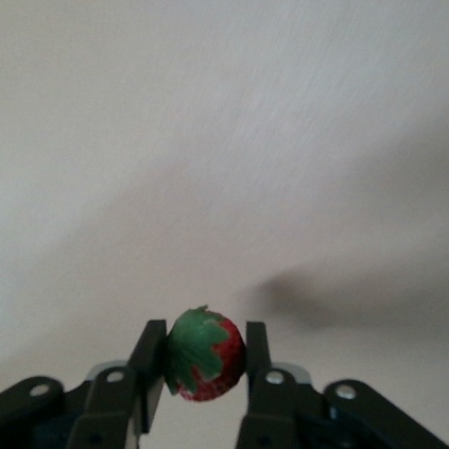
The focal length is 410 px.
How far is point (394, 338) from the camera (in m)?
0.18
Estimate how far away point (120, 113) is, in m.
0.21
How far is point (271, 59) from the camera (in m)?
0.18
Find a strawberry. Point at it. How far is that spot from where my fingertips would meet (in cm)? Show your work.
Where the fingertips would meet: pixel (208, 345), depth ≈ 16.4 cm
Strawberry: pixel (205, 345), depth ≈ 13.7 cm
Forward = object depth − fingertip depth = 13.7 − 16.4 = -2.7 cm
Right of the fingertips ≈ 0.1 cm
Down from the fingertips ≈ -1.0 cm
Total distance = √(forward² + right² + down²) = √((-2.7)² + 0.1² + (-1.0)²) = 2.9 cm
